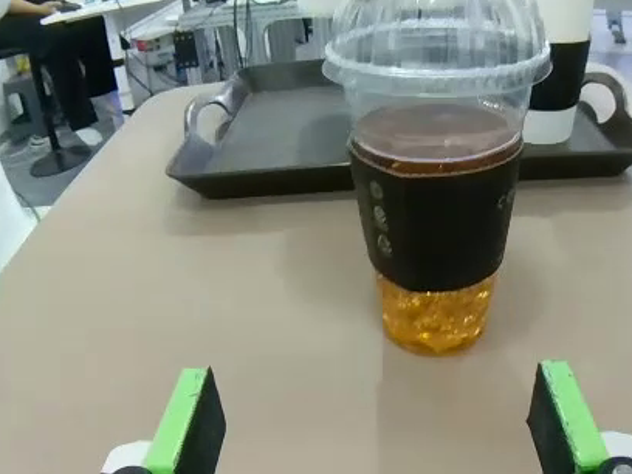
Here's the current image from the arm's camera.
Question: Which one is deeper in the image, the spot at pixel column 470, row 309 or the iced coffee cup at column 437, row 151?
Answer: The spot at pixel column 470, row 309

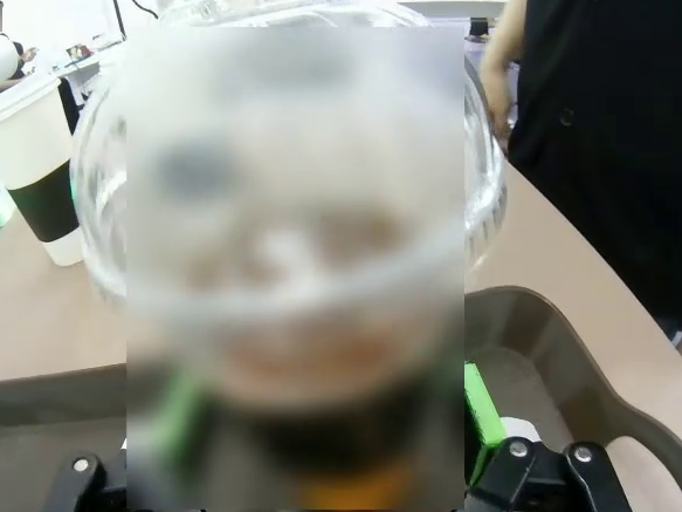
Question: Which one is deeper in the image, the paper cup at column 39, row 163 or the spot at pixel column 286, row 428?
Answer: The paper cup at column 39, row 163

